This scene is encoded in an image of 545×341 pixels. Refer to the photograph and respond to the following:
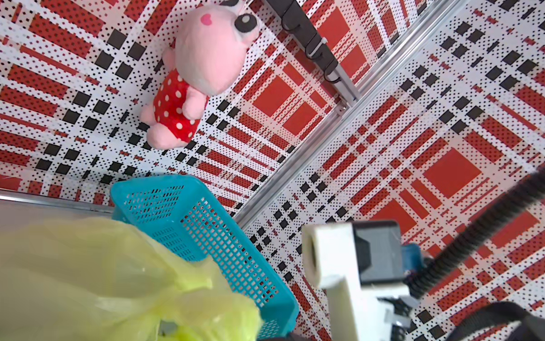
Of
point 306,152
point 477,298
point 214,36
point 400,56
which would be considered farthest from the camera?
point 306,152

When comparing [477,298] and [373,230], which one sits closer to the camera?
[373,230]

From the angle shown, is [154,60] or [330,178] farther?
[330,178]

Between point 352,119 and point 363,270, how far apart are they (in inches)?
25.87

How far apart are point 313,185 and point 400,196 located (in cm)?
20.0

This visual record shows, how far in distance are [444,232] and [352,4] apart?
431 mm

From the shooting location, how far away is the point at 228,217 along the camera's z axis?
65.3 cm

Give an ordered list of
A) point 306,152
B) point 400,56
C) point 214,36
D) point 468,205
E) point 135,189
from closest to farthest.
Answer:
point 214,36 → point 135,189 → point 468,205 → point 400,56 → point 306,152

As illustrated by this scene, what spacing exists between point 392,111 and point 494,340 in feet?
1.487

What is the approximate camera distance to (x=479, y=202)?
614mm

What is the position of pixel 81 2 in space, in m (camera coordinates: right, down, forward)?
(-0.226, -0.185, 0.356)

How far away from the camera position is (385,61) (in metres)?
0.738

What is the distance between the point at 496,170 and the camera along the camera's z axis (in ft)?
2.013

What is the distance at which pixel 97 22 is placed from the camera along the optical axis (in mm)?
379

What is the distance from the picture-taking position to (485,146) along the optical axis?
0.632m

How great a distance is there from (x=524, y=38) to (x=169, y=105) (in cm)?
65.1

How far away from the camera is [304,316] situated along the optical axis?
28.76 inches

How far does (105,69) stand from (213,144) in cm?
25.9

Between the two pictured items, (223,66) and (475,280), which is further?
(475,280)

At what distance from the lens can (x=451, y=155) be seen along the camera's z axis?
0.656m

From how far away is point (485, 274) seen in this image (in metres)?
0.582

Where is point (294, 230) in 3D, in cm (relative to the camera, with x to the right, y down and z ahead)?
(5.3, 14.8, 79.5)

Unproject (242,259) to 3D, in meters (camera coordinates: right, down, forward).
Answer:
(-0.066, 0.181, 0.641)
